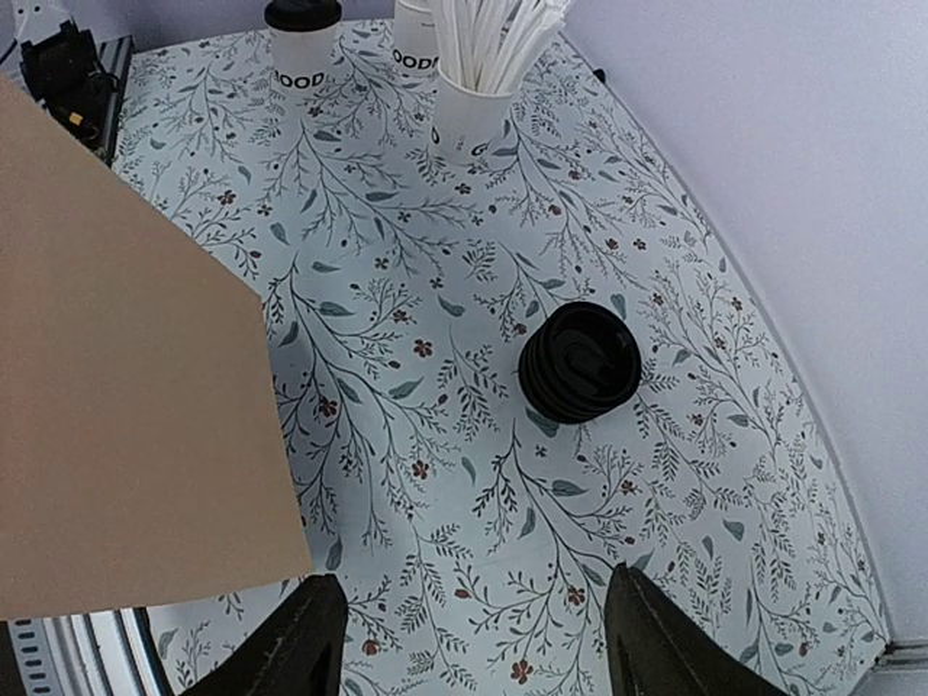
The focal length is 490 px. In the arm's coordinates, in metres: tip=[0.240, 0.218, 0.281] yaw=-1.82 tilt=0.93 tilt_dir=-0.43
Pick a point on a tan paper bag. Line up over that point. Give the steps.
Tan paper bag: pixel (147, 486)
Where the gripper would land: (386, 582)
Gap right in the picture ≈ -0.123 m
Gap up in the picture ≈ 0.035 m
Picture right, in the arm's axes = (cos(yaw), sin(yaw)) = (cos(-1.82), sin(-1.82)) = (-0.247, -0.969)
Picture up, in the arm's axes = (-sin(yaw), cos(yaw)) = (0.969, -0.247)
Move = gap right × picture right + gap up × picture up = -0.123 × (-0.247, -0.969) + 0.035 × (0.969, -0.247) = (0.064, 0.111) m
New position = tip + move = (0.240, 0.218) + (0.064, 0.111) = (0.304, 0.329) m
Length of the move = √(0.064² + 0.111²) = 0.128 m
Already lined up (within 0.02 m)? 0.128 ≥ 0.02, so no
